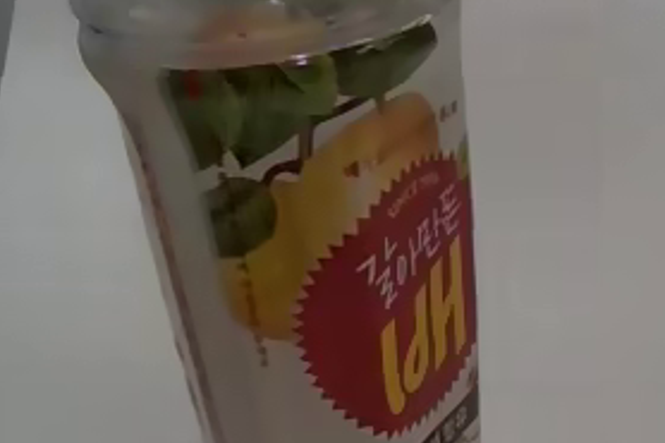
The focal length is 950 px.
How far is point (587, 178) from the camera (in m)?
0.386
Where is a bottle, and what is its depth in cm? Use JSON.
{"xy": [276, 20], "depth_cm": 13.8}
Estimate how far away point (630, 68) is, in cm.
47.9
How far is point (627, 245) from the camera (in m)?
0.343
